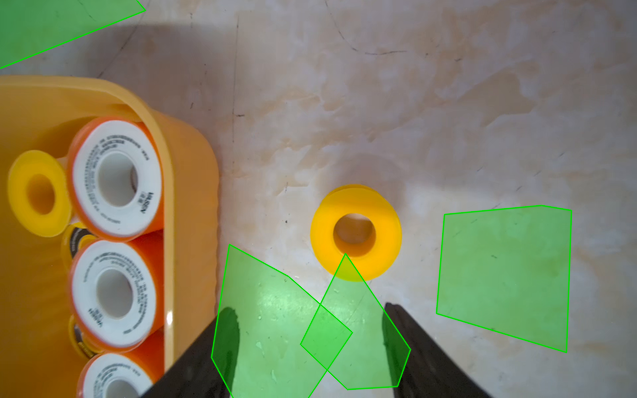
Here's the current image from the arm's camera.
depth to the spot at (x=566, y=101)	5.5 inches
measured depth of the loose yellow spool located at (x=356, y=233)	6.7 inches
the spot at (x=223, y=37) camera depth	6.8 inches
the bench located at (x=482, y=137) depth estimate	5.9 inches
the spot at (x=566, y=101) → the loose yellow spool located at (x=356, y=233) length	6.0 inches
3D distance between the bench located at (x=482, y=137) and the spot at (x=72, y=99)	11.1 inches
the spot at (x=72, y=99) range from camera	6.1 inches
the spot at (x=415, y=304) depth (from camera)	6.6 inches
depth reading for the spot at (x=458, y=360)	6.6 inches
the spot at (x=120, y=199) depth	5.8 inches
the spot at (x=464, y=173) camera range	6.0 inches
